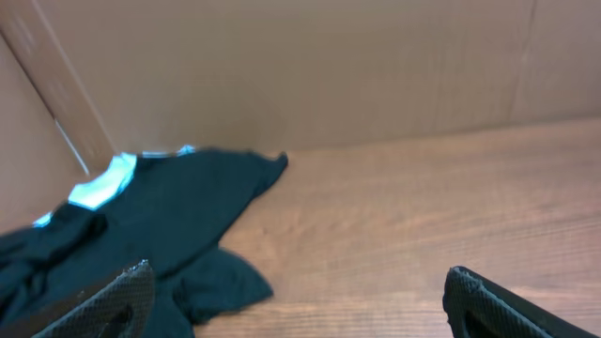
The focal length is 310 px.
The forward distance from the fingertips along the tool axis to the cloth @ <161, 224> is 272 millimeters.
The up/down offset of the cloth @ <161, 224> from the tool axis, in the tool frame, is 181 millimeters down.
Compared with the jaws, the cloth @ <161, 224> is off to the left.
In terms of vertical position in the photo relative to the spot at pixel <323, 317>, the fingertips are further up.
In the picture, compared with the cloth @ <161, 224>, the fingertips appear lower.
